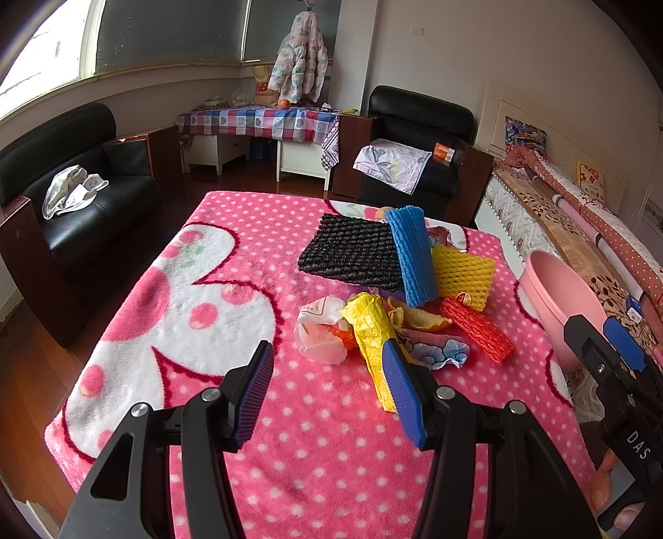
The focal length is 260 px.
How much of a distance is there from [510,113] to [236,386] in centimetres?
226.1

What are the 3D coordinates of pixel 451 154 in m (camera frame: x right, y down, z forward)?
(0.831, -0.864, 1.444)

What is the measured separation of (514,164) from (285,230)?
1.790m

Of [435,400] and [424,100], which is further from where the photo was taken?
[424,100]

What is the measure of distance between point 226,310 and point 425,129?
189.2 cm

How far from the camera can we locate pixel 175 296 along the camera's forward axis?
23.6 centimetres

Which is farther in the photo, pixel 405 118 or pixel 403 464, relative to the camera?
pixel 405 118

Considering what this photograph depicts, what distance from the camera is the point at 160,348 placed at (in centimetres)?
18.9

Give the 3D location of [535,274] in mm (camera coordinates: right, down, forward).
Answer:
(307, -11, 291)

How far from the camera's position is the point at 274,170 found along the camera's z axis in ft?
6.228

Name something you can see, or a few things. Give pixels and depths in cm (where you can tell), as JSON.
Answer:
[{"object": "clear bag", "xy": [319, 332]}, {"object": "crumpled yellow wrapper", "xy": [369, 328], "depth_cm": 17.8}, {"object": "pink dotted blanket", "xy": [315, 456], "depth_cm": 14.8}]

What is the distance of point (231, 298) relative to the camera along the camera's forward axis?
0.811ft

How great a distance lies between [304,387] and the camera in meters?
0.190

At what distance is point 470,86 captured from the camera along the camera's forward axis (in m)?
1.345

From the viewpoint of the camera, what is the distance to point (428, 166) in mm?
1304

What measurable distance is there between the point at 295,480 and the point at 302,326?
114mm

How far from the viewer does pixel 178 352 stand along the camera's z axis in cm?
19.1

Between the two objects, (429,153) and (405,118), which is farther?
(405,118)
